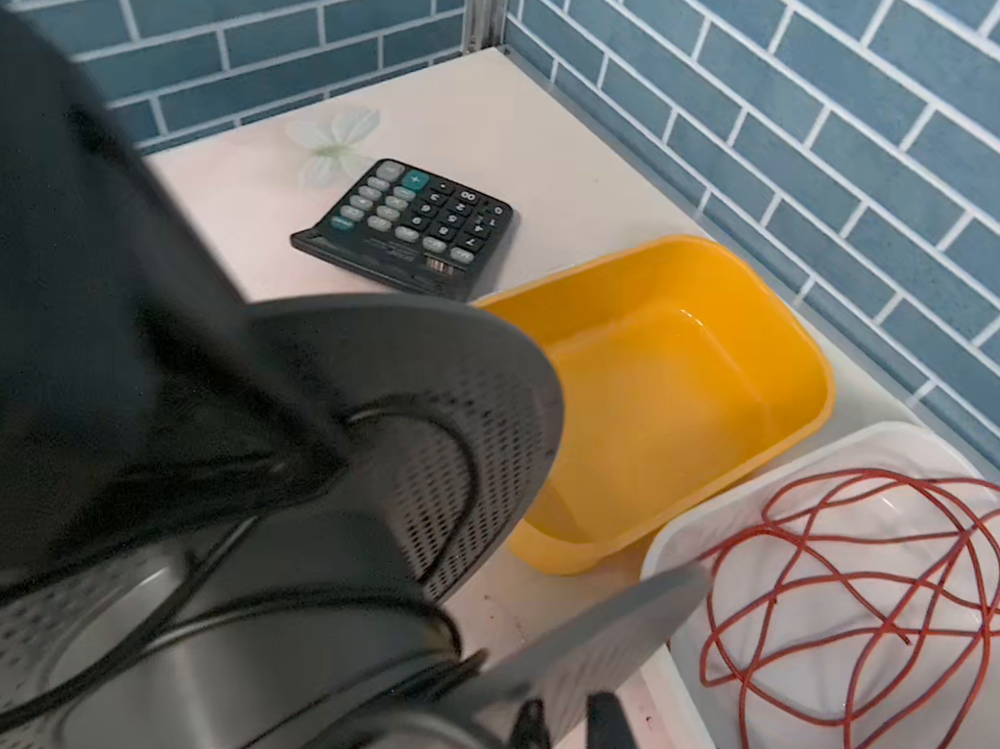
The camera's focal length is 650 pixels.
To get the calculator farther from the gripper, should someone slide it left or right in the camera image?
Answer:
left
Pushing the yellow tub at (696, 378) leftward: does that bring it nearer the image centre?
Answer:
yes
